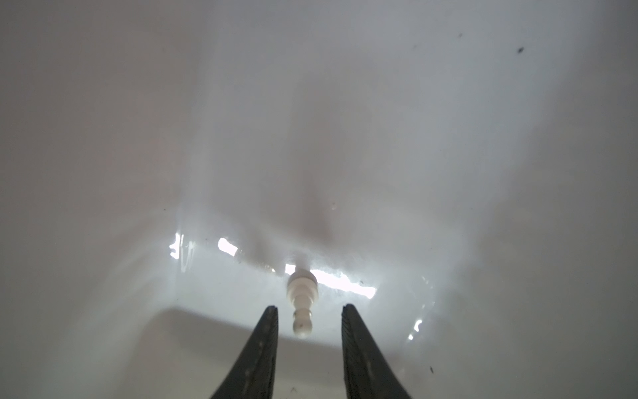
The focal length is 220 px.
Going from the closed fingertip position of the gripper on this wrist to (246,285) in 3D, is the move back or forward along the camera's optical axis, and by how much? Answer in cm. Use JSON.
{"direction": "forward", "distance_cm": 2.0}

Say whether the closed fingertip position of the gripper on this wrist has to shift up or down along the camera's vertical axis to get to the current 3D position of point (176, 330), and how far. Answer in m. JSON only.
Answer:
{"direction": "down", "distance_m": 0.018}

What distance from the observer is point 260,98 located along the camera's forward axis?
8.9cm

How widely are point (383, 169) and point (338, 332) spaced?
87 millimetres

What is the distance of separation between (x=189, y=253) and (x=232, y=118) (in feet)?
0.21

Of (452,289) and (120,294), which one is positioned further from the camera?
(452,289)

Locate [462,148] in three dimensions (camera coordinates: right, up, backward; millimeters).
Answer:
(64, 17, -96)

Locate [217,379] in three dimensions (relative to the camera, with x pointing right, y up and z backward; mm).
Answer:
(-52, -97, -124)

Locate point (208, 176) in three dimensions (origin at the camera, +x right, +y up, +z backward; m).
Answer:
(-0.044, 0.006, -0.098)

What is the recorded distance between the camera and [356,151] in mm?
95

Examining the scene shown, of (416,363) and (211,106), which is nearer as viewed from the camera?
(211,106)

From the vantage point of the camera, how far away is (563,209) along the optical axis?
8.0cm

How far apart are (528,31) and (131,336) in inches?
7.96

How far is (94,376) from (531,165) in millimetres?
188

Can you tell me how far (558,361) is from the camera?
7.2 centimetres

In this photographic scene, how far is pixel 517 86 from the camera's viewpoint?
0.293 feet

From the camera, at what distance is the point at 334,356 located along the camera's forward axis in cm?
12.9

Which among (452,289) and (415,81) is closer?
(415,81)

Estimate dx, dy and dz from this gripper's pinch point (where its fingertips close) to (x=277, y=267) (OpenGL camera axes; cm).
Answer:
(-1.6, 1.6, -1.7)

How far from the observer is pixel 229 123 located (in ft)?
0.30

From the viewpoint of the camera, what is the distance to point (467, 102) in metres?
0.09

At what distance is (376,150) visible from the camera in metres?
0.10

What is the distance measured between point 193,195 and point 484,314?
13.7cm

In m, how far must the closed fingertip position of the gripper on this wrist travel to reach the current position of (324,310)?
0.03

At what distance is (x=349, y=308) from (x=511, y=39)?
0.376 feet
